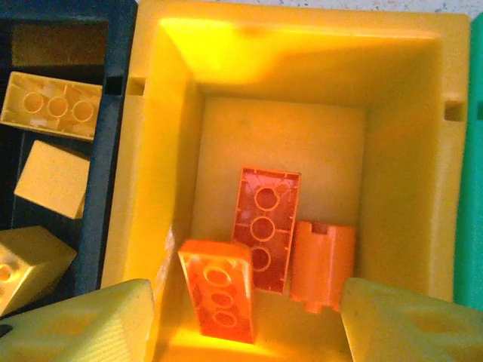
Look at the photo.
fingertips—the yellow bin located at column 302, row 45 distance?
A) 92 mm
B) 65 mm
A
